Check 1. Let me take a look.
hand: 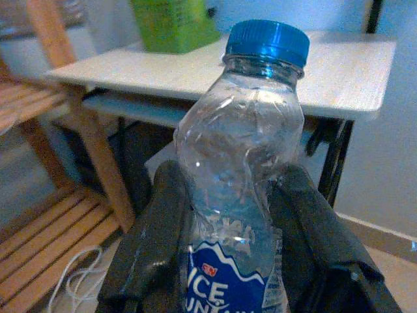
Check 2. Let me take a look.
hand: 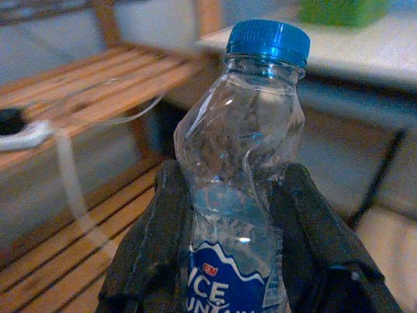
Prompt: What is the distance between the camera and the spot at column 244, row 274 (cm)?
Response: 7.8 centimetres

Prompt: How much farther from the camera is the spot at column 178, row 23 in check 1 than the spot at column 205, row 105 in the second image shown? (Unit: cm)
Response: 49.8 centimetres

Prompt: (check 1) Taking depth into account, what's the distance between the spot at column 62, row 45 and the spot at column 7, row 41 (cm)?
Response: 44.3 centimetres

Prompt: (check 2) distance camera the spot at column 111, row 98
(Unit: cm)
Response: 54.7 centimetres

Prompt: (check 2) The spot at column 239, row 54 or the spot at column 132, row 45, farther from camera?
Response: The spot at column 132, row 45

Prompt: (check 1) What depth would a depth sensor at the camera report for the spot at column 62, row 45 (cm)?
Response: 64.4 centimetres

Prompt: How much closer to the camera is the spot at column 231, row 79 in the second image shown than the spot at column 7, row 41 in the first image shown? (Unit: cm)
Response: 82.0 centimetres

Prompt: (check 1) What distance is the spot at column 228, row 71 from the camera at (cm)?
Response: 8.5 centimetres

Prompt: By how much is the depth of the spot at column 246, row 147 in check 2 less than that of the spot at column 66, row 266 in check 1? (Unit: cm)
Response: 76.3 centimetres

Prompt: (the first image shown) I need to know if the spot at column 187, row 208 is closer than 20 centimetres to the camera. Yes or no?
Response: Yes

